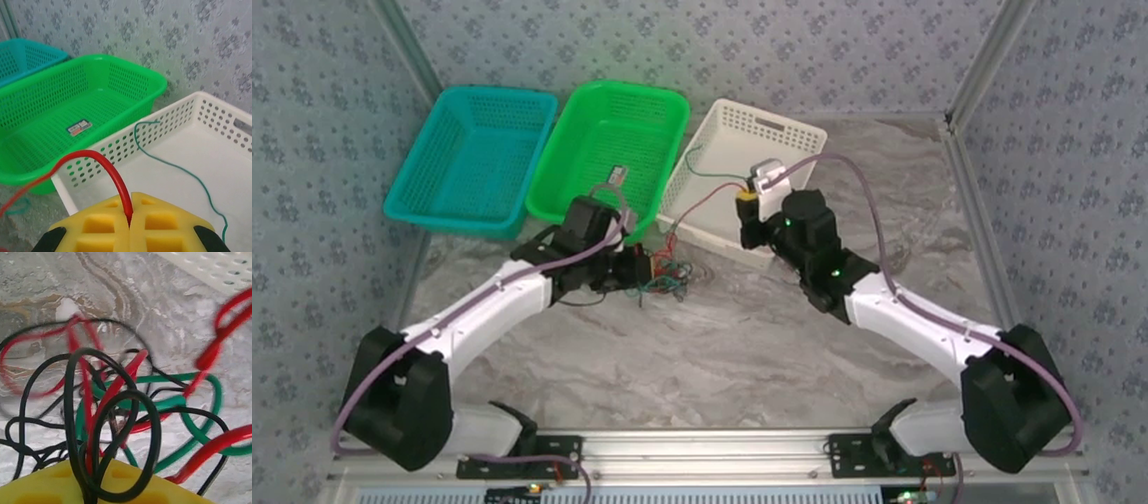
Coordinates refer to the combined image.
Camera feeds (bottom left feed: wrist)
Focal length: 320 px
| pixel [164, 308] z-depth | 254 millimeters |
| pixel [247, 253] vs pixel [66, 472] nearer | pixel [66, 472] |
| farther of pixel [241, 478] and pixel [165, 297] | pixel [241, 478] |
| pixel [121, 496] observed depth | 68 millimeters |
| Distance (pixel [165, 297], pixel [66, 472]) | 199 millimeters |
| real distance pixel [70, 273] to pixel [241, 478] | 255 millimeters |
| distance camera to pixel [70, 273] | 202 millimeters |
